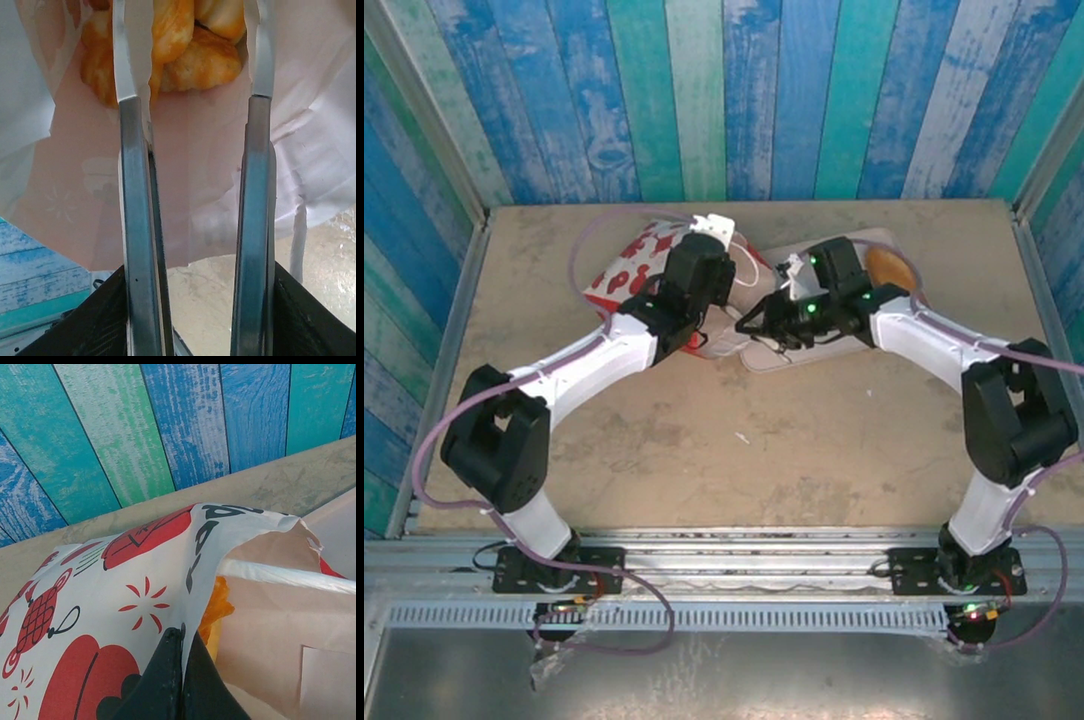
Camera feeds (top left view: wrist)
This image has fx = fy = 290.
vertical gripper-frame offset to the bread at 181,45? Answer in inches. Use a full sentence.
To bring the jaws onto the bread at 181,45 vertically in the wrist view, the gripper should travel 2.4 in up.
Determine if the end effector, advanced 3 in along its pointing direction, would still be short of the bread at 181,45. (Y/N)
Y
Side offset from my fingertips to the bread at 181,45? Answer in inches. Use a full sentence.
The left-right offset of the bread at 181,45 with respect to the end effector is 0.5 in left.
